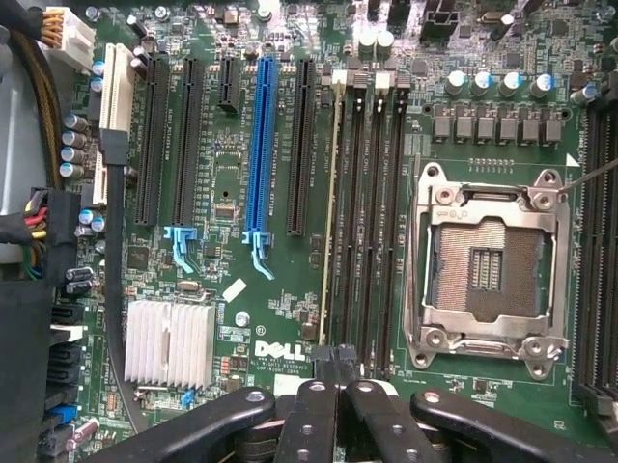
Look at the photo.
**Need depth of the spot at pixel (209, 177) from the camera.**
Maybe 20.5 centimetres.

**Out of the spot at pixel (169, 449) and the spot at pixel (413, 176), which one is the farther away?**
The spot at pixel (413, 176) is the farther one.

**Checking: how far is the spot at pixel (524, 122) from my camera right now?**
18.2 centimetres or so.

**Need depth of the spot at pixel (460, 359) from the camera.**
Maybe 18.8 centimetres.

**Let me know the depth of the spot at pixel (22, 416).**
I'd say 17.4 centimetres.

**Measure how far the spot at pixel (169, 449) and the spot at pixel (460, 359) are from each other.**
They're about 15.3 centimetres apart.

